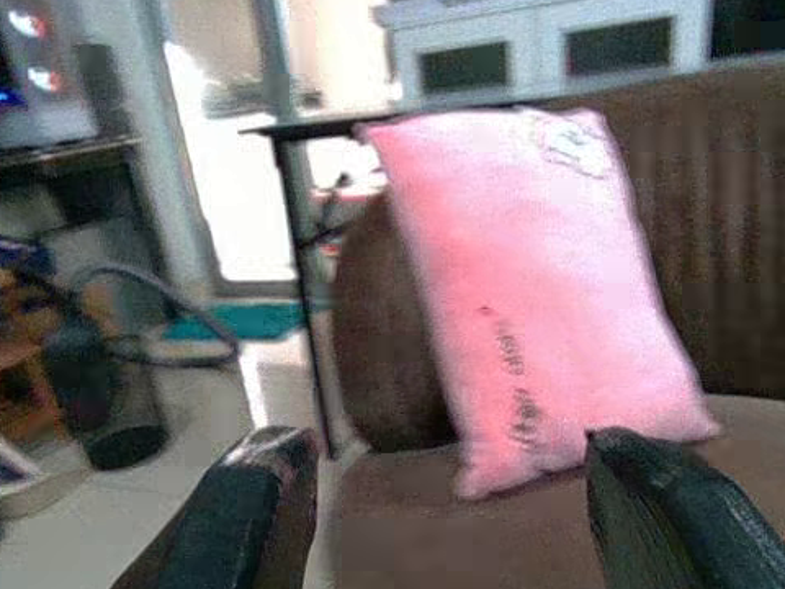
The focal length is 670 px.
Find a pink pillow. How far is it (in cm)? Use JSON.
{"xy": [555, 339], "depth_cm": 59.9}
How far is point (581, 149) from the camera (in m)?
0.666
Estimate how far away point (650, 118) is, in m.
0.789
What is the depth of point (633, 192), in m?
0.779
